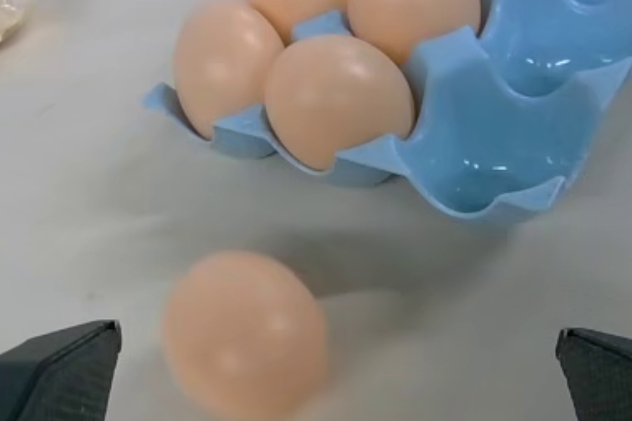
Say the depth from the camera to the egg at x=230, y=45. 19.8 centimeters
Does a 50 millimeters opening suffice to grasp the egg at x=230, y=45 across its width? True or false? True
